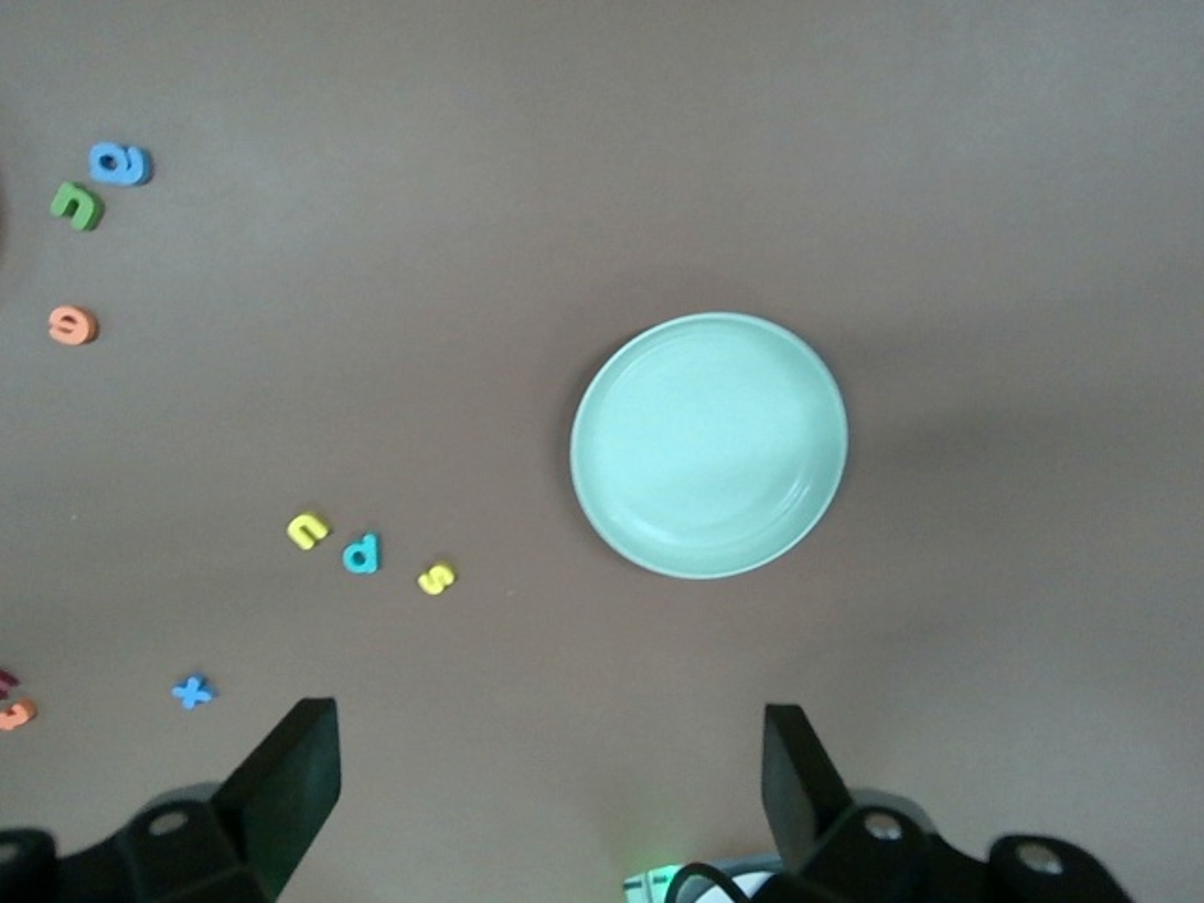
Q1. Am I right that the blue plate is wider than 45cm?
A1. No.

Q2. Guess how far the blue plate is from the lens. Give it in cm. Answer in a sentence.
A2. The blue plate lies at roughly 54.6cm from the camera.

